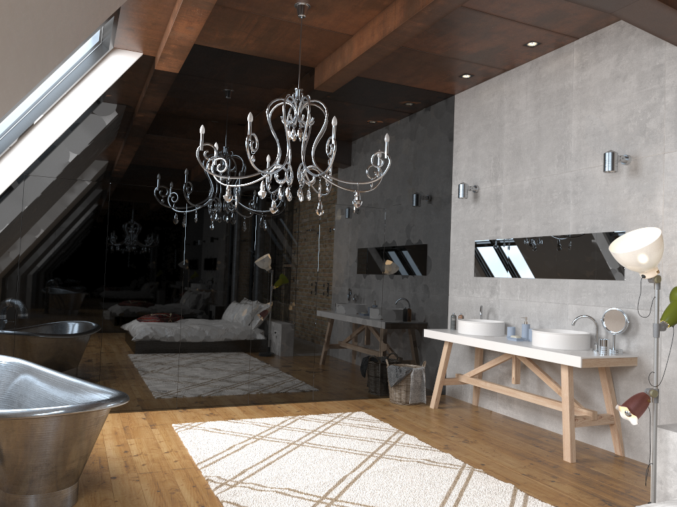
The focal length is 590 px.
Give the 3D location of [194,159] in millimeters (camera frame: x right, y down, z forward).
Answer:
(-1332, -869, 5408)

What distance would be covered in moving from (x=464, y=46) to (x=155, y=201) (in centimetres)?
310

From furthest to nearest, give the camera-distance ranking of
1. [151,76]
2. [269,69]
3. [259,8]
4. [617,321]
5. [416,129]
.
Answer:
[416,129]
[269,69]
[151,76]
[259,8]
[617,321]

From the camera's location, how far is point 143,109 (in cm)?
523

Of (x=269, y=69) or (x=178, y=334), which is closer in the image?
(x=178, y=334)

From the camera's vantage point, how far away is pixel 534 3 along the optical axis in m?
4.40

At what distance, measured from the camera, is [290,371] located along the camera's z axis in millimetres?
5749

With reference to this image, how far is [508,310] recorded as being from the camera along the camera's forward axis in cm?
562

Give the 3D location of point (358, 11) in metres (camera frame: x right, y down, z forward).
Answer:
(0.15, -1.92, 4.64)

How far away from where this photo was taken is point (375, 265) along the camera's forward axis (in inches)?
242

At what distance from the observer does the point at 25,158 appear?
4810 millimetres

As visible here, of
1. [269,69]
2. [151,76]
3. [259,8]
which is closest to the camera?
[259,8]

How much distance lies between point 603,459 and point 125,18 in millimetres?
4872

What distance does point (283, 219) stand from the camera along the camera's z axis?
227 inches

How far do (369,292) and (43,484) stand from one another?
12.3ft

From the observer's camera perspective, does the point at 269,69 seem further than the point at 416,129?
No

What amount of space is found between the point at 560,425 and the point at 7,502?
13.4ft

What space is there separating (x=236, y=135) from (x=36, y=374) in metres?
2.76

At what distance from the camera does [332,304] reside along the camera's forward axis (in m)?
5.95

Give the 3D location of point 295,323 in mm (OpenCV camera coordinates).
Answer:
(-427, 694, 5779)

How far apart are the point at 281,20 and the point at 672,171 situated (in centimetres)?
321

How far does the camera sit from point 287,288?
5.75 m
